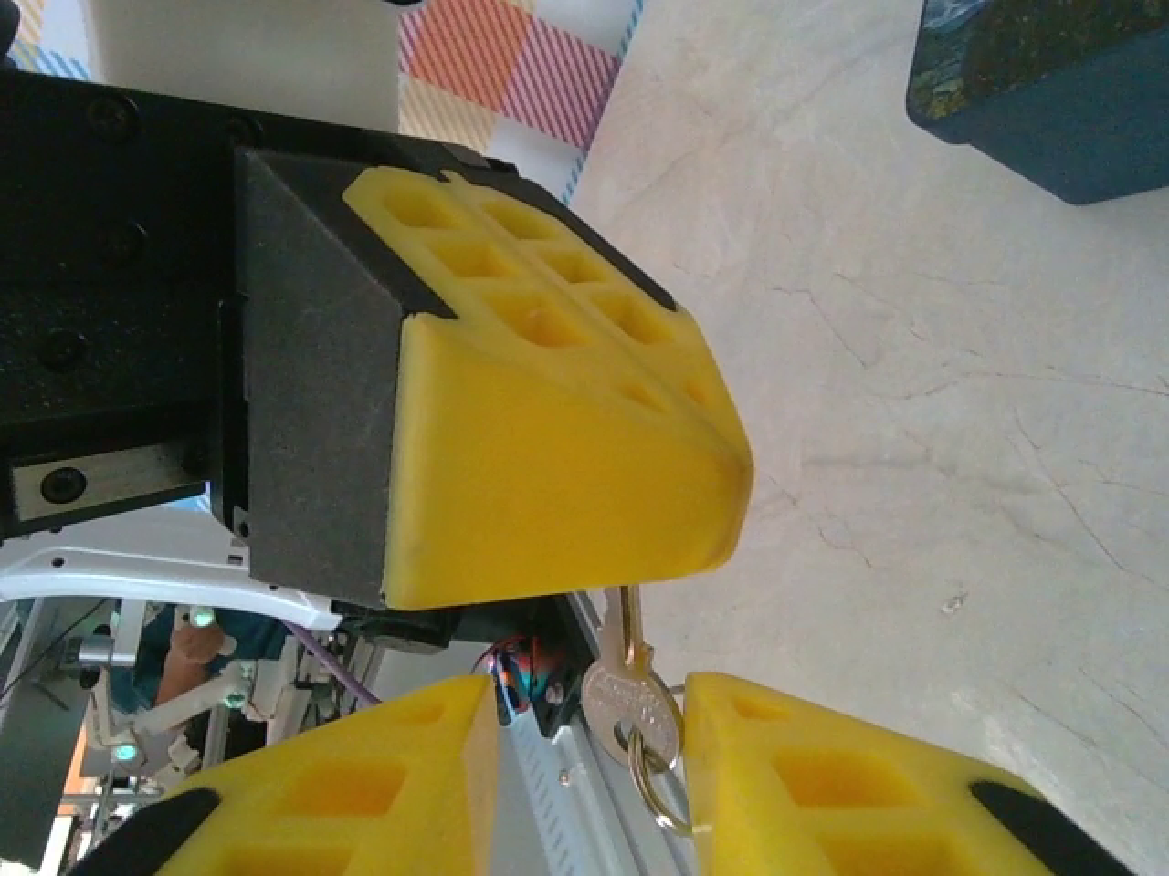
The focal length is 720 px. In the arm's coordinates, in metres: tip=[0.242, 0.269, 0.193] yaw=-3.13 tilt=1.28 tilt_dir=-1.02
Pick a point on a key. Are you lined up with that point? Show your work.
Key: at (631, 703)
Where the gripper would land if it went straight down: (629, 714)
Offset right in the picture ≈ 0.002 m
Offset up in the picture ≈ 0.001 m
Picture right, in the arm's axes = (cos(yaw), sin(yaw)) = (cos(-3.13), sin(-3.13)) = (-1.000, -0.012)
Picture up, in the arm's axes = (-sin(yaw), cos(yaw)) = (0.012, -1.000)
Move = offset right * picture right + offset up * picture up = 0.002 * (-1.000, -0.012) + 0.001 * (0.012, -1.000) = (-0.002, -0.001) m
Goal = tip + move = (0.242, 0.269) + (-0.002, -0.001) = (0.240, 0.268) m
Distance to move = sqrt((-0.002)^2 + (-0.001)^2) = 0.002 m
Lined up (within 0.02 m)? 0.002 < 0.02, so yes
